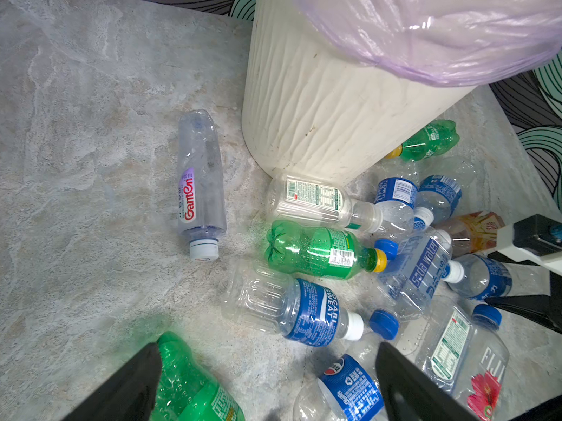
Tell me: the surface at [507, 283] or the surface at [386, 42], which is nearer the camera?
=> the surface at [386, 42]
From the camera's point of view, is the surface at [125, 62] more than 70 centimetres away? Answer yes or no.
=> no
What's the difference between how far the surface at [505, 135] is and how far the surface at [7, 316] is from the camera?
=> about 40.9 centimetres
